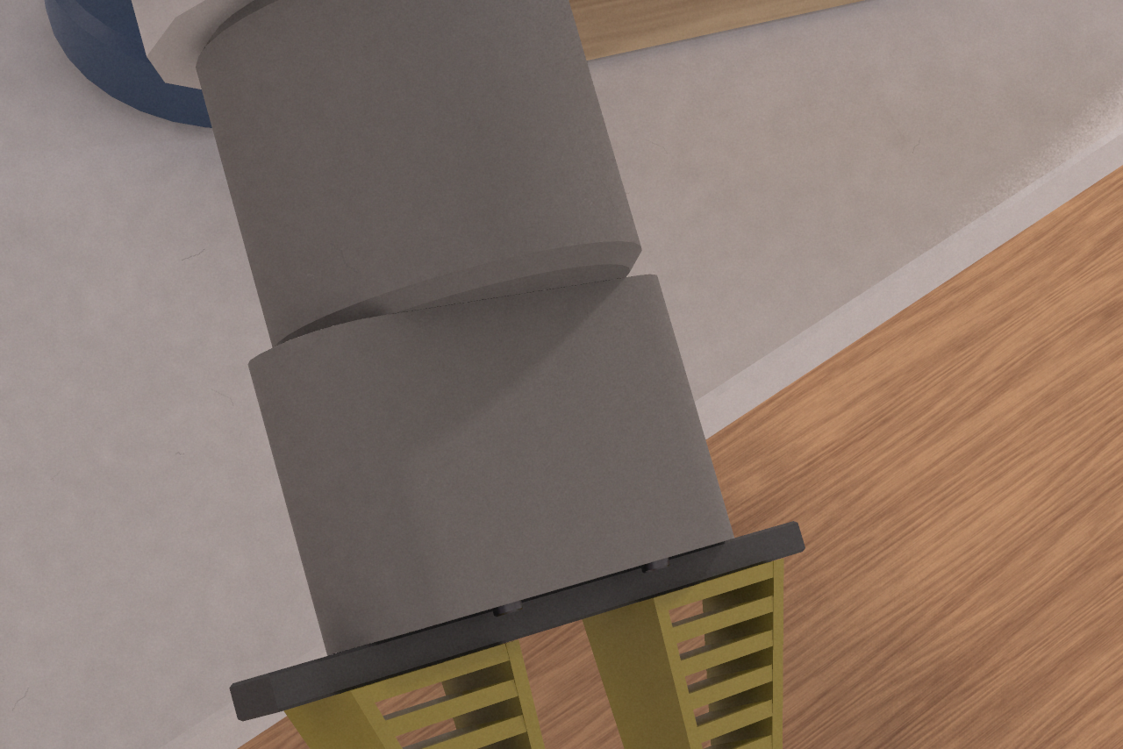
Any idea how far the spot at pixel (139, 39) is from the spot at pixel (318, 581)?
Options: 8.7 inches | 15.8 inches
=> 15.8 inches
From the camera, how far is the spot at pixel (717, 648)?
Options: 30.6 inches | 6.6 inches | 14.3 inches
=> 14.3 inches
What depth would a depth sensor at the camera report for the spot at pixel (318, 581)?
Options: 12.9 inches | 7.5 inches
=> 12.9 inches
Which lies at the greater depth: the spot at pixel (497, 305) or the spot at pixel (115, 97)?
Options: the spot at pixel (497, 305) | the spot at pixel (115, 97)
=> the spot at pixel (115, 97)
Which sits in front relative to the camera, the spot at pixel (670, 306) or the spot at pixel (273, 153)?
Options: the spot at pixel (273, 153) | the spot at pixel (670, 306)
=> the spot at pixel (273, 153)
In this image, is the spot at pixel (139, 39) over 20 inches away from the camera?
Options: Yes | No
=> Yes
